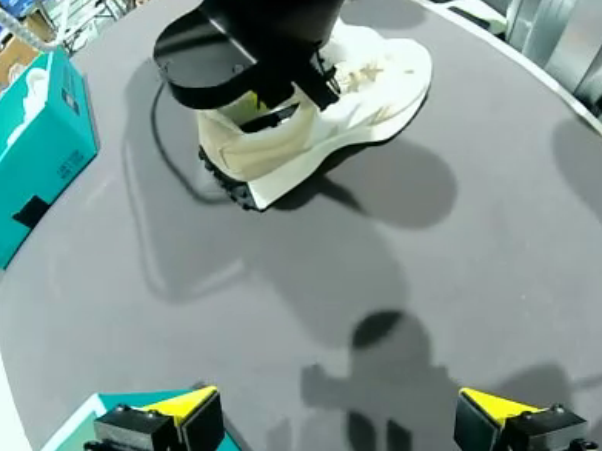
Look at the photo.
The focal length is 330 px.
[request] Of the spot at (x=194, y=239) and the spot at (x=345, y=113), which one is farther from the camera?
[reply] the spot at (x=194, y=239)
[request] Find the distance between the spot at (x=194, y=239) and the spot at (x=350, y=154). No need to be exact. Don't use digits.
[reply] eight inches
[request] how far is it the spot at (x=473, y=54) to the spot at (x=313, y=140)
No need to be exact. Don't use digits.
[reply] thirteen inches
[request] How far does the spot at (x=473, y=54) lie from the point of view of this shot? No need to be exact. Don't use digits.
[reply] sixteen inches
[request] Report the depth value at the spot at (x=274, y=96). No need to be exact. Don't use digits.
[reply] eleven inches
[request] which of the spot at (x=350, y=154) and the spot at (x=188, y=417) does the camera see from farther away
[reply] the spot at (x=350, y=154)
